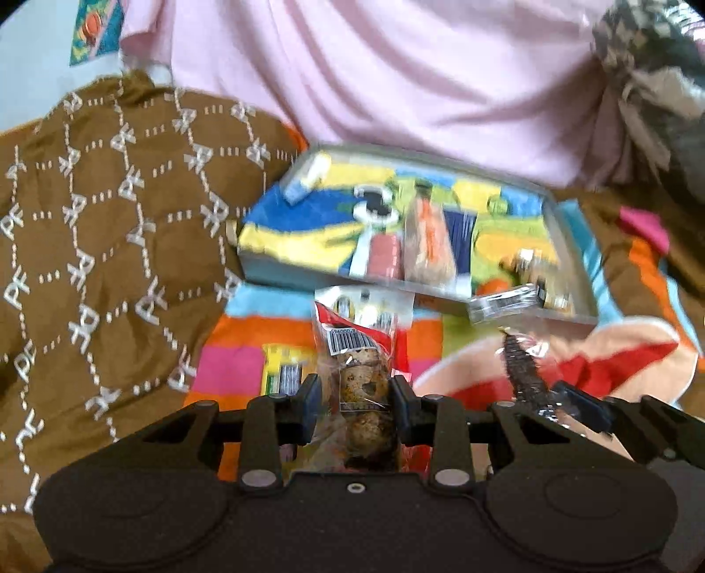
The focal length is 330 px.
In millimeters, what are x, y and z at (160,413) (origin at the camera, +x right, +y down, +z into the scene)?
(-144, 80, 203)

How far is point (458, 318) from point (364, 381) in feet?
0.571

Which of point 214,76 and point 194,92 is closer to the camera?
point 194,92

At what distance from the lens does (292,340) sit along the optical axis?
10.52 inches

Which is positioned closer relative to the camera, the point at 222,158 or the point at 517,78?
the point at 222,158

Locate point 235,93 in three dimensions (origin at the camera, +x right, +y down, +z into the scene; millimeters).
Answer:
(-189, -328, 412)

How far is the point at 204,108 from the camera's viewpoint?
1.013ft

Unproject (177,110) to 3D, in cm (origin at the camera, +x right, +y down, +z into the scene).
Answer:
(-21.2, -22.9, 30.0)

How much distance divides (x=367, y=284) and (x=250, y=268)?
11.2 cm

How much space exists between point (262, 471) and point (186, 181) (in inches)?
11.77

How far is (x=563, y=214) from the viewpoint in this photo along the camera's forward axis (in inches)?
15.29

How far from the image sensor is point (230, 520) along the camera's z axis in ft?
0.153

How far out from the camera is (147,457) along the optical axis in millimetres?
59

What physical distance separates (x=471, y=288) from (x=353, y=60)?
38.2cm

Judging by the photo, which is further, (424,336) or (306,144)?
(306,144)

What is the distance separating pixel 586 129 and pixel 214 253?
0.653 meters

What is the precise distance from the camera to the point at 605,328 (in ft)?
0.934

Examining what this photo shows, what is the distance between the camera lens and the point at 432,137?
43.9cm

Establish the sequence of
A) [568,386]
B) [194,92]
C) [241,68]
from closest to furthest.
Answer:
[568,386], [194,92], [241,68]

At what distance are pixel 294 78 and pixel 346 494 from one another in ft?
1.668

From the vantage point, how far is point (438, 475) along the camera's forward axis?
60 millimetres

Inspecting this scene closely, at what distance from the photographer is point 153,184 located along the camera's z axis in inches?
10.55

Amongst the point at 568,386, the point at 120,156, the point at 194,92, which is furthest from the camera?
the point at 194,92
